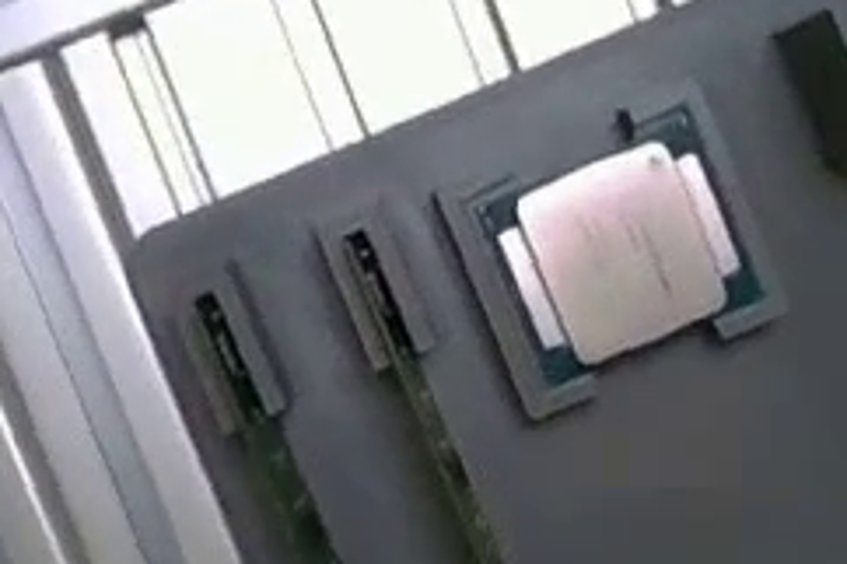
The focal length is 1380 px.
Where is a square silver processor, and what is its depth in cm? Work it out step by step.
Location: (617, 250)
Edges: (518, 296), (721, 211)
Apparent span = √((721 − 518)² + (296 − 211)²) = 220 px
True span ≈ 5.0 cm
Depth = focal length × true span / apparent span = 1380 × 5.0 / 220 = 31.4 cm
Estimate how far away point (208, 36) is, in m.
0.33
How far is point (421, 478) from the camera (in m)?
0.33
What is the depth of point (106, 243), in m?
0.33
